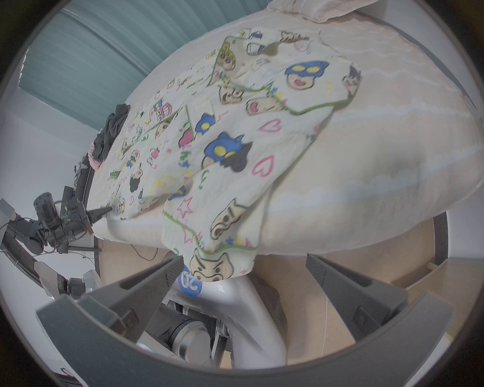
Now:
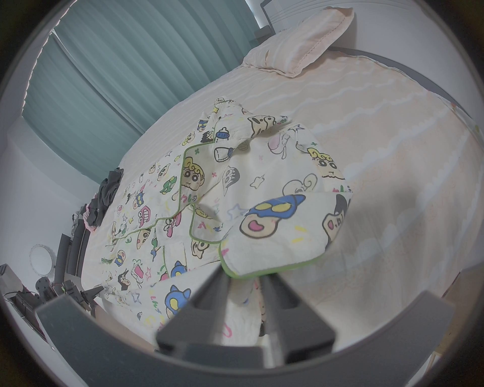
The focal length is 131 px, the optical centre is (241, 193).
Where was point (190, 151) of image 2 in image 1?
[229, 39]
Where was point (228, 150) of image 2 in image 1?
[259, 46]
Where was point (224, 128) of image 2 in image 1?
[258, 32]
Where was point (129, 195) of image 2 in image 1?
[143, 112]
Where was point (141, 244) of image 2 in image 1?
[161, 133]
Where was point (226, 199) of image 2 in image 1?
[258, 73]
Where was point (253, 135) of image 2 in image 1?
[281, 40]
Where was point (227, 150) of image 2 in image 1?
[258, 46]
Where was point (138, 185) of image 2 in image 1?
[154, 101]
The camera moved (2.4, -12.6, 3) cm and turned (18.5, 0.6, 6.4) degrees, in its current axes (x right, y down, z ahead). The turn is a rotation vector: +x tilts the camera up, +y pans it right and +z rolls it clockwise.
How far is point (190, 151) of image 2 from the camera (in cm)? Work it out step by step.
Same point in image 1: (229, 39)
Lens distortion: too large to triangulate
Estimated depth ≈ 16.7 cm
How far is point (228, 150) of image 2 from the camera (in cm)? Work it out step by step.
Same point in image 1: (259, 46)
Lens distortion: too large to triangulate
Estimated depth ≈ 18.3 cm
